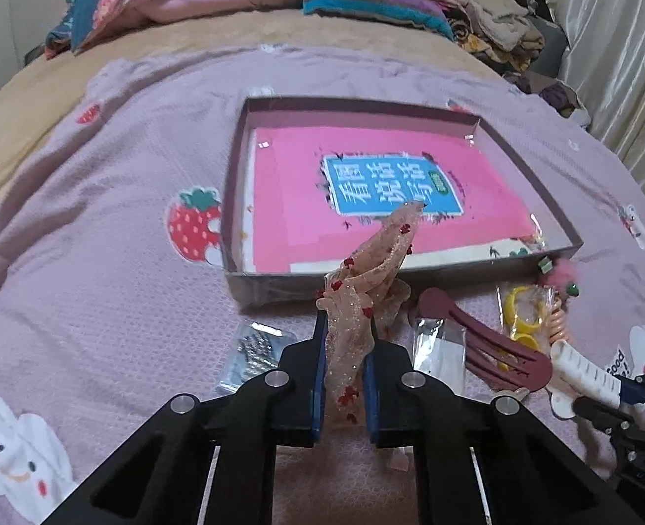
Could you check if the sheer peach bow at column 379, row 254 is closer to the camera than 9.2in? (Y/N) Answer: Y.
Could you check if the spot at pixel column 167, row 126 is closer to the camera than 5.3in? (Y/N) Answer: N.
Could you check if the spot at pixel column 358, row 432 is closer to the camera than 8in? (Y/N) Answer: Y.
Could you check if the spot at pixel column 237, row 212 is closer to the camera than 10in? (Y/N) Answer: Y.
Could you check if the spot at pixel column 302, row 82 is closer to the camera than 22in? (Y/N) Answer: Y.
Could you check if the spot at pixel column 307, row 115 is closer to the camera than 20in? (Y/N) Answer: Y.
